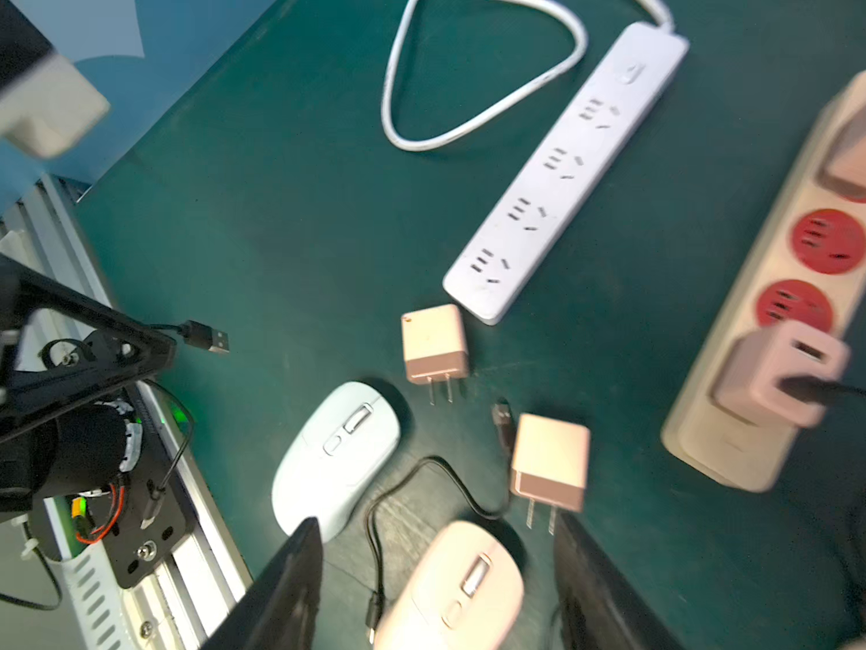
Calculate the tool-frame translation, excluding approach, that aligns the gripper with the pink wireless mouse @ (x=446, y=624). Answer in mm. 9 millimeters right, 146 millimeters down.
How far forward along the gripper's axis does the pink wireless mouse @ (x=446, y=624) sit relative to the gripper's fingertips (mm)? 62 millimeters.
